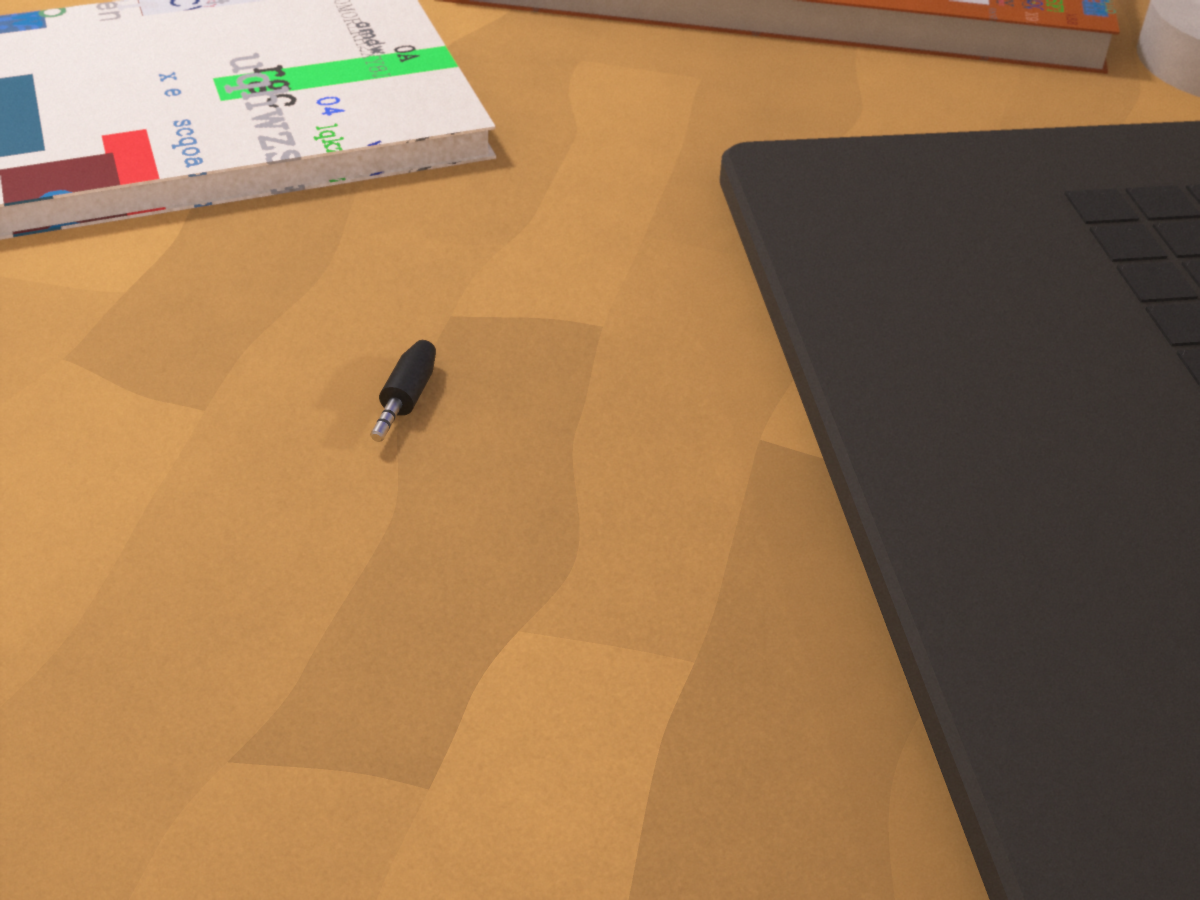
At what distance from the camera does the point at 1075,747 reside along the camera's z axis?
0.27 metres

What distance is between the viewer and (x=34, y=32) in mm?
479

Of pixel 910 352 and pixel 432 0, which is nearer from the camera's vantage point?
pixel 910 352

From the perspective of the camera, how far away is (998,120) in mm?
477

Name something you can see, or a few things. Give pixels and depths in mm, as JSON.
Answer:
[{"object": "plug", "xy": [404, 385], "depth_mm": 352}]

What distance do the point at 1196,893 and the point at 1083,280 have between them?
18.7 centimetres

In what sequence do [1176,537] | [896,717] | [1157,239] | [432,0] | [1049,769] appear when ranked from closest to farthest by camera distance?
[1049,769] < [896,717] < [1176,537] < [1157,239] < [432,0]

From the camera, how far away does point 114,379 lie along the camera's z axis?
36.4 cm

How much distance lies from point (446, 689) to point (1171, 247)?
9.56 inches

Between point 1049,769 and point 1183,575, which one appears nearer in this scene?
point 1049,769

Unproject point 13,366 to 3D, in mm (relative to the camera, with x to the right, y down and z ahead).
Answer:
(-150, -21, 366)

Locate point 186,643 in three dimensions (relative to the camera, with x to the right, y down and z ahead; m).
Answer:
(-0.087, 0.041, 0.300)

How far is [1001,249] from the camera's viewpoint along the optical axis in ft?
1.30

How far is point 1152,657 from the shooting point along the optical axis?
0.29m

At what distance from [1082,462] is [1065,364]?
1.45 inches

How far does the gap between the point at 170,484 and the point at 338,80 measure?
0.18m

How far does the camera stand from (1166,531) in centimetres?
31.7

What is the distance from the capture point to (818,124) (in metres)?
0.47
